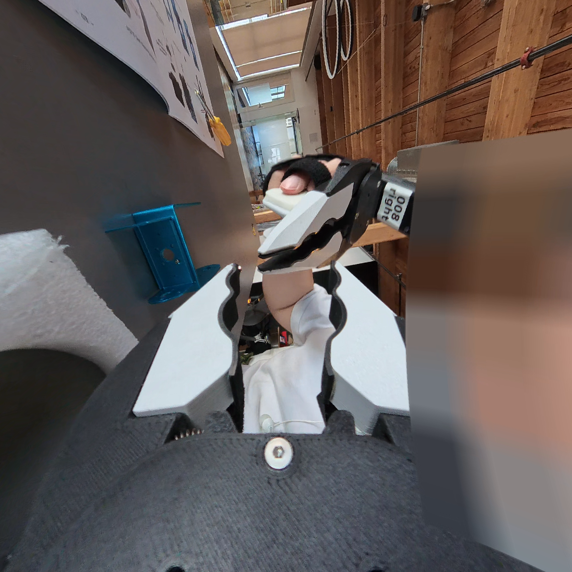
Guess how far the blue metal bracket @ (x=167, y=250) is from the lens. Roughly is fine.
Around 15 cm
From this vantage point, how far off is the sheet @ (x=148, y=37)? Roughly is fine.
Around 18 cm
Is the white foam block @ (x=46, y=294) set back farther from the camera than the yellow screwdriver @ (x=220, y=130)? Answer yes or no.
No
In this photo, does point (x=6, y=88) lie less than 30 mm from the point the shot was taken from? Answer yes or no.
No
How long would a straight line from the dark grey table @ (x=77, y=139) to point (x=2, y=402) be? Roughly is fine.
Around 11 cm
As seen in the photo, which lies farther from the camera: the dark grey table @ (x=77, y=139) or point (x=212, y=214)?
Point (x=212, y=214)
